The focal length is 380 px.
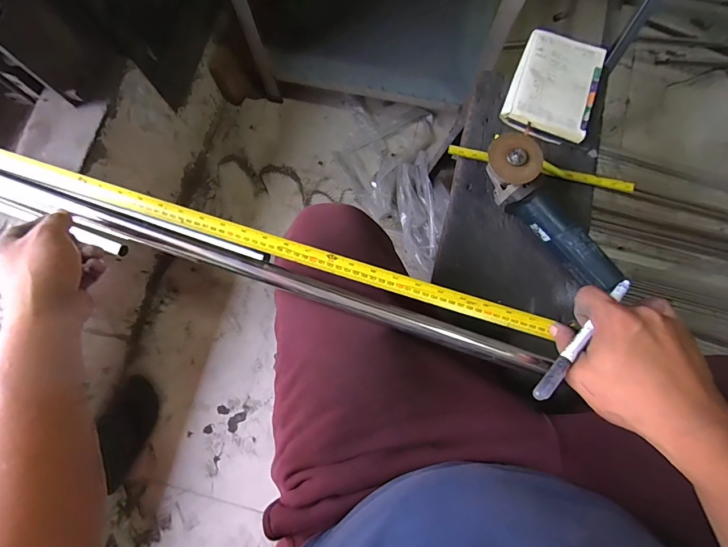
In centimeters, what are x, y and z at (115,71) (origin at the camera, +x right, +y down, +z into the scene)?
(-50.1, -40.7, 77.2)

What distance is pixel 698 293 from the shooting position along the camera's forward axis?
3.255 feet

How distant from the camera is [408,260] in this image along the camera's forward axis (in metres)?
1.07

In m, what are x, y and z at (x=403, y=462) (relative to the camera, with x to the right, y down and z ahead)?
(0.041, 0.197, 0.400)

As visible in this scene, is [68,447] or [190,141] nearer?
[68,447]

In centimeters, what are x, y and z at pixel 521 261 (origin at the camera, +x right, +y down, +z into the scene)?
(27.4, -2.1, 66.9)

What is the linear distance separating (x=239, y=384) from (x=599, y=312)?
90.7 cm

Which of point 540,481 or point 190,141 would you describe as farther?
point 190,141

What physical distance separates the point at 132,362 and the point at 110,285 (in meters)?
0.22

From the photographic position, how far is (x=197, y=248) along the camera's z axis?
0.45m

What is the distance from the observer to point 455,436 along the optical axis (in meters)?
0.41

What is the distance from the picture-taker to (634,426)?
30.6cm

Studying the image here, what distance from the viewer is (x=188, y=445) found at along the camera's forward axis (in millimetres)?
1000

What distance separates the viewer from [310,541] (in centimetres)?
40.9

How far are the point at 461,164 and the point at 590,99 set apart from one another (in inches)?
10.49

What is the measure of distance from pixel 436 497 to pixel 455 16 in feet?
3.75

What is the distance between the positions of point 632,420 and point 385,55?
1167 mm

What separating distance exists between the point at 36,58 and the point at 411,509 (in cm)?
90.3

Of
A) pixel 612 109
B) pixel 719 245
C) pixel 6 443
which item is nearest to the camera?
pixel 6 443

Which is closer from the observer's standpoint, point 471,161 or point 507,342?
point 507,342

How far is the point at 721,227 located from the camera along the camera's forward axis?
104.1 centimetres

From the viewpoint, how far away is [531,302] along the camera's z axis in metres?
0.67

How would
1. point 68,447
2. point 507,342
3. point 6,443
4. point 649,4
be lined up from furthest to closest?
point 649,4
point 507,342
point 68,447
point 6,443
